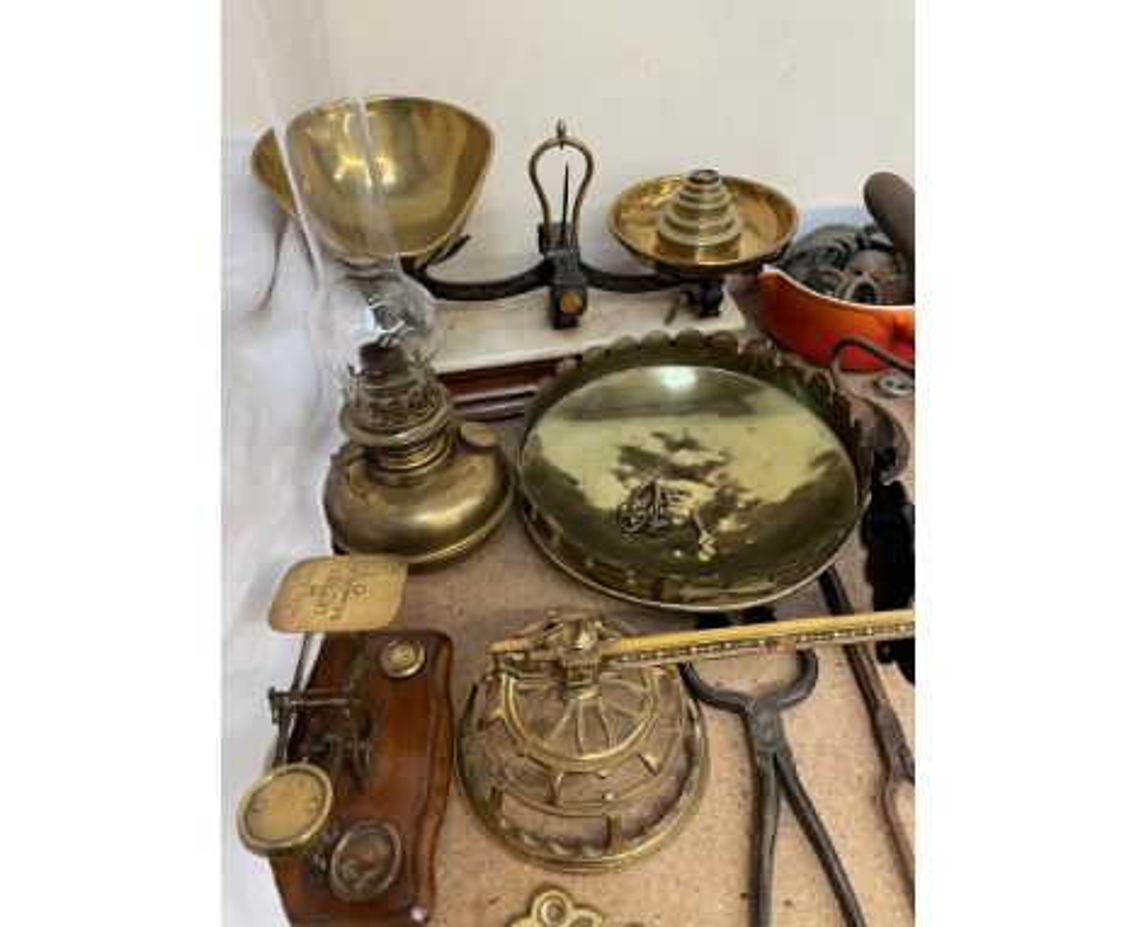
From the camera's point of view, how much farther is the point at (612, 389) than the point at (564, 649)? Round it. 0.3m.
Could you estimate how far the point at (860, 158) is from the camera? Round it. 1.4m.
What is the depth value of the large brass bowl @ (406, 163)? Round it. 1.2m.
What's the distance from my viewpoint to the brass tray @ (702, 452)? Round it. 1.1m.
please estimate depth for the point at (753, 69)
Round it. 1.3m.
